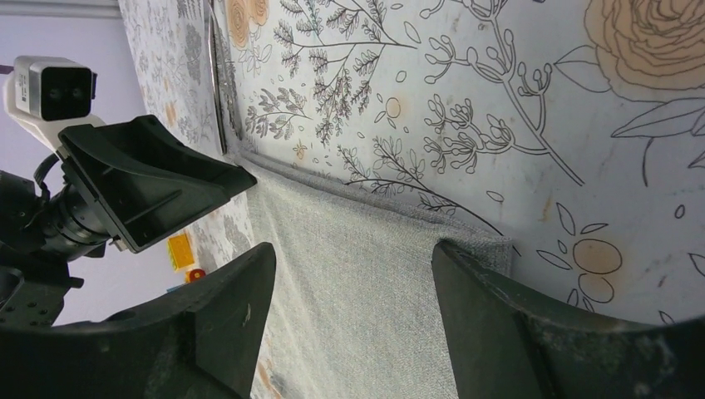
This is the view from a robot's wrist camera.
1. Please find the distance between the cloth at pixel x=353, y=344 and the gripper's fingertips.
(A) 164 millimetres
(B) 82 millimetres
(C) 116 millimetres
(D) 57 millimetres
C
